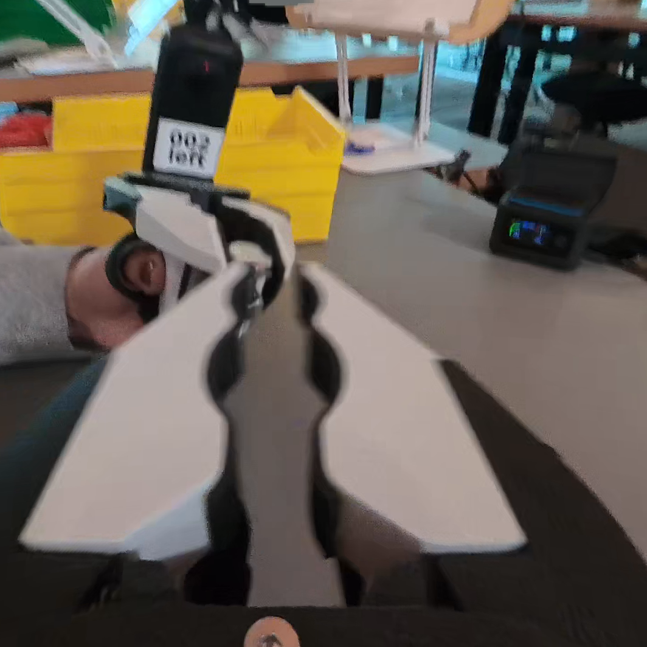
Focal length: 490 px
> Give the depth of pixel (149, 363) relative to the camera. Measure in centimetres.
9.2
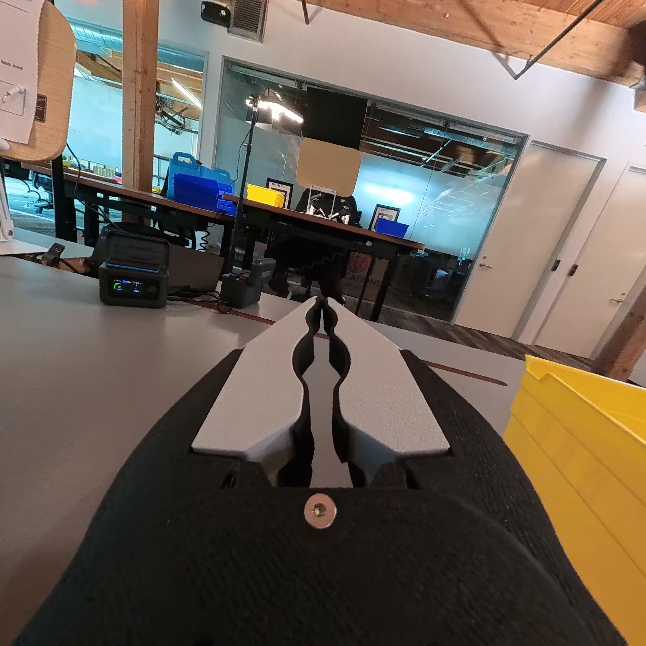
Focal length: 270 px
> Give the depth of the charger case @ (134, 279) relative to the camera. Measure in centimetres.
35.6
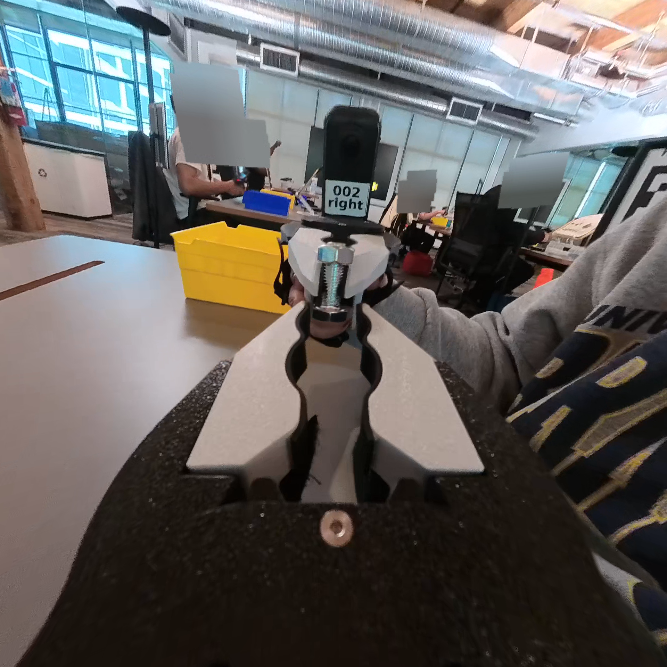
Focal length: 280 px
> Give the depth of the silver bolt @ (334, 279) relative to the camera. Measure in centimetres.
13.2
